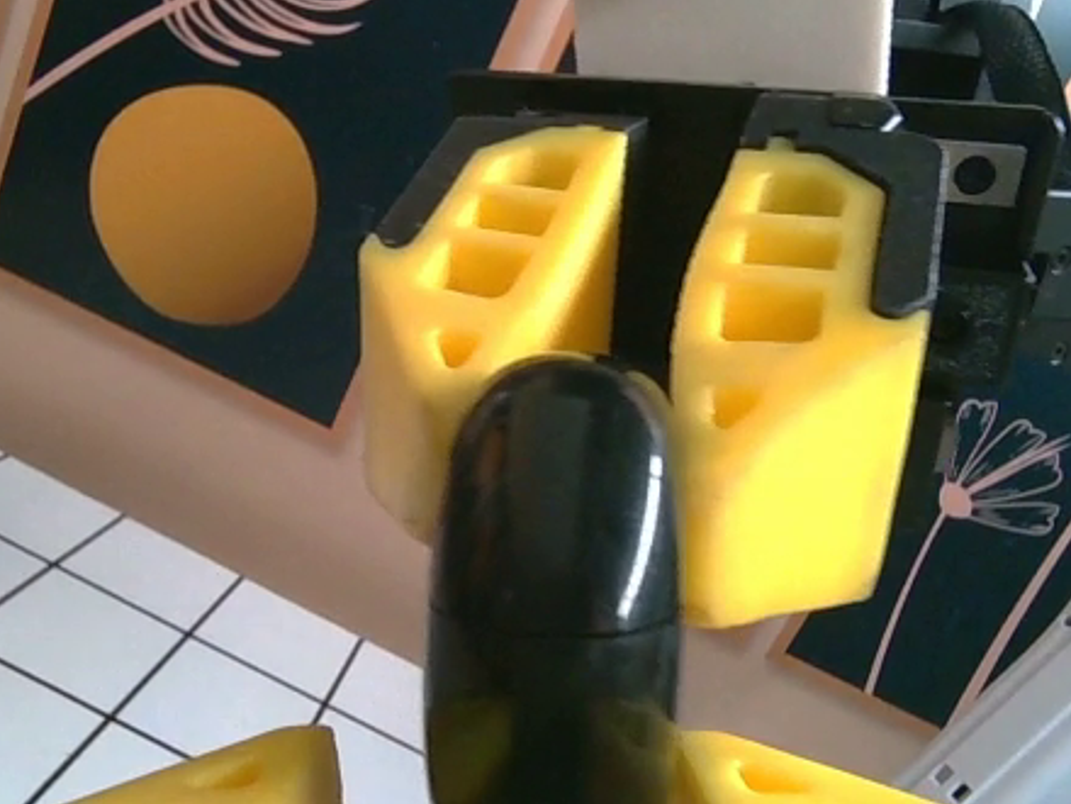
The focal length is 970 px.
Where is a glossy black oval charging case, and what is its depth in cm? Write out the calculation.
Position in the image: (553, 639)
Endpoints: (429, 632), (677, 632)
Size in the image = 677 − 429 = 248 px
Real size ≈ 1.9 cm
Distance from the camera = focal length × real size ÷ size in the image = 970 × 1.9 ÷ 248 = 7.4 cm
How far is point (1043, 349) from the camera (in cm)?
25.3
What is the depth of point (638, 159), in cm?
14.4
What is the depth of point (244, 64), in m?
0.687
